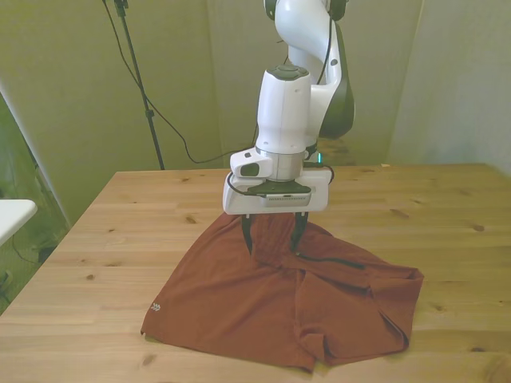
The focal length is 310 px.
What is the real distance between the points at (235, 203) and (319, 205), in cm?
16.4
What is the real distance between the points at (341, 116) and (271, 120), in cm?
13.9
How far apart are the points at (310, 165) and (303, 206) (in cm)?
7.9
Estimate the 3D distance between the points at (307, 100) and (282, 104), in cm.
4.5
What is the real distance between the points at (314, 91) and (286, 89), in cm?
11.2
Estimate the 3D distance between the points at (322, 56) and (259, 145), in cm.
27.1
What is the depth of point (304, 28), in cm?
63.1
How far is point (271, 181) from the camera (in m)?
0.550
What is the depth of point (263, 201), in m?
0.575
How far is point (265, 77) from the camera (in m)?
0.494
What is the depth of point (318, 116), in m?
0.560
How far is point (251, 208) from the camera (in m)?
0.578
